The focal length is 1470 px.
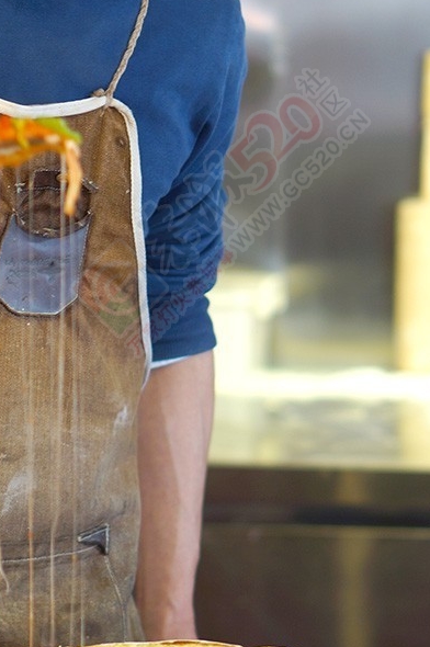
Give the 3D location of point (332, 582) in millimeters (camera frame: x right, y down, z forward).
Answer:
(185, 404, 2337)

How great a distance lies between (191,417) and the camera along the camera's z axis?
1.72 metres

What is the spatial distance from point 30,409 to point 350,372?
1.46m

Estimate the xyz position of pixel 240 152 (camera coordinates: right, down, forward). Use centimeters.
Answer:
(5, -34, 287)

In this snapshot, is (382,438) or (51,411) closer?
(51,411)

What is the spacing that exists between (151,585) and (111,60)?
0.61 meters

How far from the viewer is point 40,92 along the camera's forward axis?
1506mm

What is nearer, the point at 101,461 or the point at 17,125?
the point at 17,125

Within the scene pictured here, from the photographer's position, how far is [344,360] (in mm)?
2876

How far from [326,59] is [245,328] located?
21.9 inches

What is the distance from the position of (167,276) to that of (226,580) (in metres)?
0.81

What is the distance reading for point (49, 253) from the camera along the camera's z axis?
149 centimetres

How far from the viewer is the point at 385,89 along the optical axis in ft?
9.27

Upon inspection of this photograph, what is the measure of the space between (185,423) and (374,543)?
27.8 inches

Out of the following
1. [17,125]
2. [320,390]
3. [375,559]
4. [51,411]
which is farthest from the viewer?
[320,390]

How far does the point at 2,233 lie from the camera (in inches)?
58.1

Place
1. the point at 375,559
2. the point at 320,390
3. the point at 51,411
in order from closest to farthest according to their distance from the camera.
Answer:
the point at 51,411 → the point at 375,559 → the point at 320,390

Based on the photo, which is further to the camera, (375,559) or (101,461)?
(375,559)

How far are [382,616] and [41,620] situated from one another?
96 centimetres

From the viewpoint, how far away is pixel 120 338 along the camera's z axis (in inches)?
61.1

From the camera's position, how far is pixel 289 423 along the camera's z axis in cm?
254

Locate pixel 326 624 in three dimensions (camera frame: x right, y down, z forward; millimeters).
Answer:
(174, 468, 2334)

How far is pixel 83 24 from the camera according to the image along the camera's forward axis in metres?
1.53
